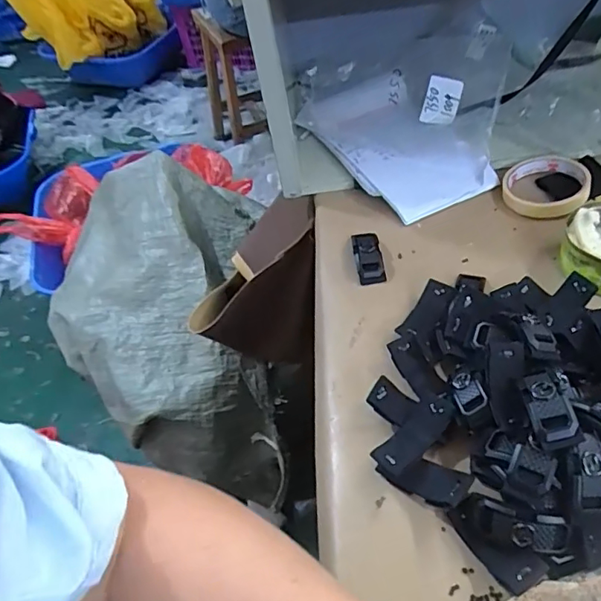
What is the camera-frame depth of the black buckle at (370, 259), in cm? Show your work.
Opposite edges: (363, 233), (373, 284)
Physical span parallel to the image plane ≈ 4.9 cm
Apparent span = sqrt((373 - 363)^2 + (284 - 233)^2) = 52 px
Focal length ≈ 530 px
Distance = focal length * physical span / apparent span = 530 * 4.9 / 52 = 49.9 cm
